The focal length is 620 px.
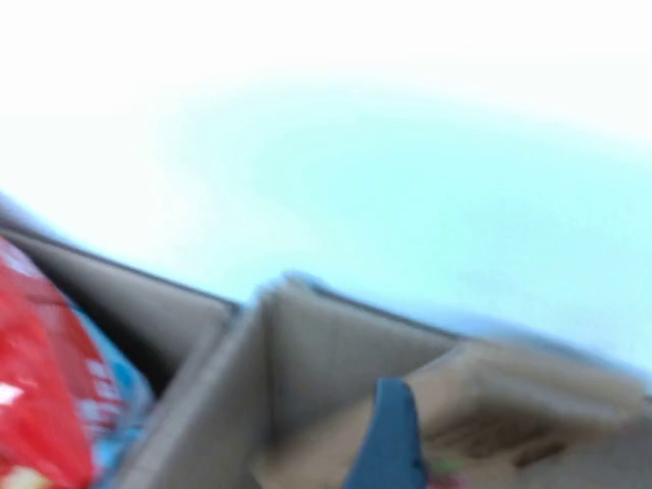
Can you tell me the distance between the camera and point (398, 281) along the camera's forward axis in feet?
0.847

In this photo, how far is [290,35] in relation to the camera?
0.635ft

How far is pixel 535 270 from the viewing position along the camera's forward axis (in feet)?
0.761

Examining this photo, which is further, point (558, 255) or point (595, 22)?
point (558, 255)

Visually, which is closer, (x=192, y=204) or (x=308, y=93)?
(x=308, y=93)

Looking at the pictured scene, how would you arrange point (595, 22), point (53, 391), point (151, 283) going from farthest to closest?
point (151, 283)
point (53, 391)
point (595, 22)

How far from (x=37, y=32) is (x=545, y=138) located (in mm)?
178

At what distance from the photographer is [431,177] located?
216 mm

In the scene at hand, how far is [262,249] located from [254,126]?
0.206ft

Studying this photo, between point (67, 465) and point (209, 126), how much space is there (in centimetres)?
13.6

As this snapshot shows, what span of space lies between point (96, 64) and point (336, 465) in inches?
7.24

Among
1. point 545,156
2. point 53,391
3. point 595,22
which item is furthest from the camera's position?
point 53,391

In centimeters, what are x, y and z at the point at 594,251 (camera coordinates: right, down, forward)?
(9.4, -0.3, 21.7)

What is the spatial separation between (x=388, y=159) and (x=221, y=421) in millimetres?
120

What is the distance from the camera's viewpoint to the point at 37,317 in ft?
0.817

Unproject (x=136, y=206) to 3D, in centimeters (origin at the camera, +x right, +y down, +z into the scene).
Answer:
(-8.3, -2.4, 27.4)

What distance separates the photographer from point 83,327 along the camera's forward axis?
26.9cm

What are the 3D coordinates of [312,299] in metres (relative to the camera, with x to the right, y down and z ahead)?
(-0.005, 0.016, 0.252)

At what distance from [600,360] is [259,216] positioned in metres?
0.151

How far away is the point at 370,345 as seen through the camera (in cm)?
25.4

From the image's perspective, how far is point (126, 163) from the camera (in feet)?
0.843

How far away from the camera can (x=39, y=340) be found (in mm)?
243
